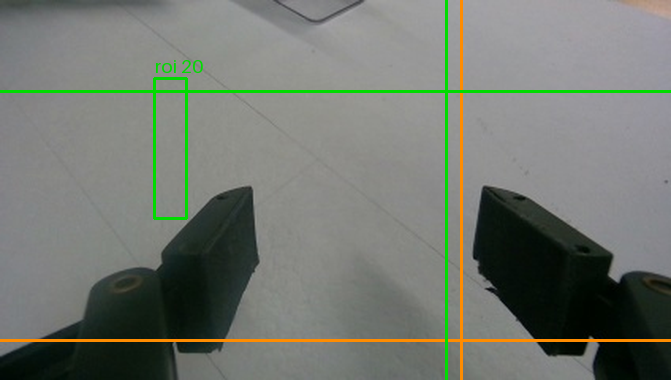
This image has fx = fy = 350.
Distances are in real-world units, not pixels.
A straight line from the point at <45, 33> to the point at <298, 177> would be 210 mm long.
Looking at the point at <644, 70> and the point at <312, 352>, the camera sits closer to the point at <312, 352>.
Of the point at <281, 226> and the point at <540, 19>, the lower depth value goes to the point at <281, 226>.
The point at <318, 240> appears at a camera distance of 153 mm.
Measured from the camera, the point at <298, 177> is 172 mm away.
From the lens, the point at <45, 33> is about 229 mm away.
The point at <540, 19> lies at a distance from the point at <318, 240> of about 257 mm.
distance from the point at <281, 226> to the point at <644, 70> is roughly 270 mm
